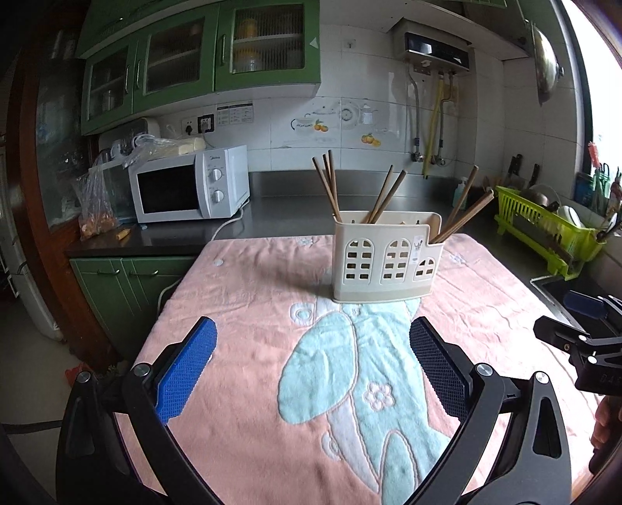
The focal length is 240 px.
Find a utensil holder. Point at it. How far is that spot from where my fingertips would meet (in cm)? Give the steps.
Where the fingertips would meet: pixel (313, 313), depth ~ 13.1 cm
Utensil holder: pixel (387, 260), depth ~ 36.6 cm
Forward = object depth - fingertip depth = 36.6 - 13.1 = 23.5 cm
Right of the fingertips ~ 11.7 cm
Down from the fingertips ~ -2.0 cm
Total distance = sqrt(forward**2 + right**2 + down**2) = sqrt(23.5**2 + 11.7**2 + (-2.0)**2) = 26.3 cm
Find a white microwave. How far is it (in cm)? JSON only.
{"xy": [201, 185], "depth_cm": 72.3}
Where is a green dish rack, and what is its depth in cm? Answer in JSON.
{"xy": [510, 206], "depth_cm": 66.0}
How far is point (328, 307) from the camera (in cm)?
39.6
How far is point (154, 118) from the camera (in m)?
0.853
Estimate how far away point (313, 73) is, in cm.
63.5
